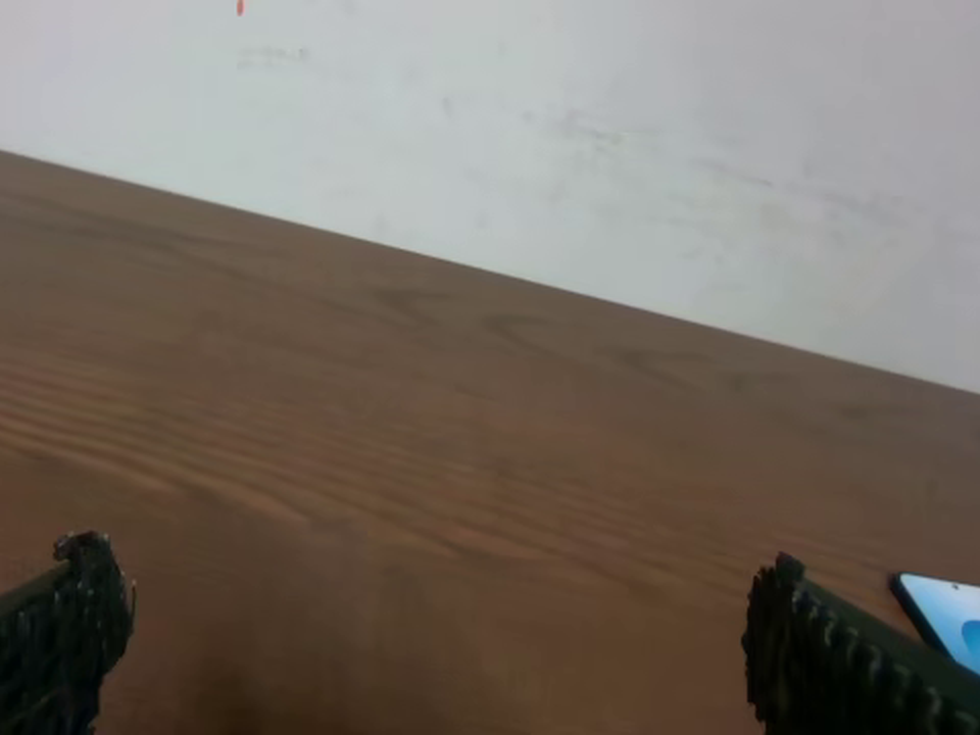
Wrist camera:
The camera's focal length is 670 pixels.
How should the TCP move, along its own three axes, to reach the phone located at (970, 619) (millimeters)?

It's 289 mm to the right, 207 mm down and 190 mm forward.

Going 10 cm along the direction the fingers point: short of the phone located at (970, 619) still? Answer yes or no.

yes

